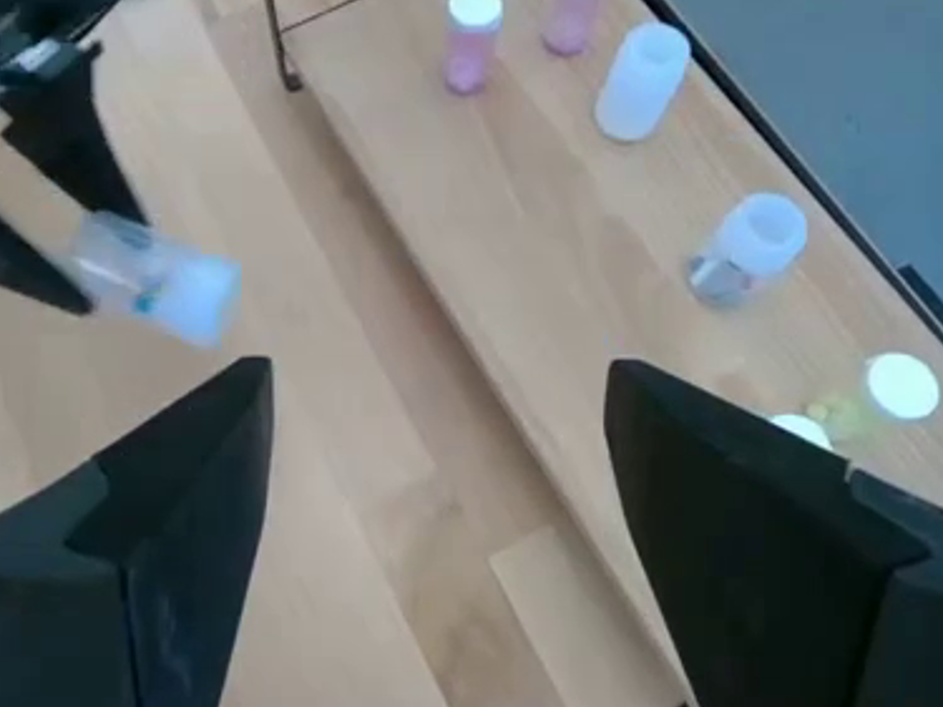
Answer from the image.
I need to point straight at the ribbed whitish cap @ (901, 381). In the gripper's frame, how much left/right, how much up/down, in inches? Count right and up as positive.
[+8.1, -4.0]
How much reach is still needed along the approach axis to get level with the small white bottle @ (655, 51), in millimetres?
300
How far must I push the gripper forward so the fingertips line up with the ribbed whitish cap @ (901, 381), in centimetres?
18.5
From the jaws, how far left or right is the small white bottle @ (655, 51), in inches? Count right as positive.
+5.2
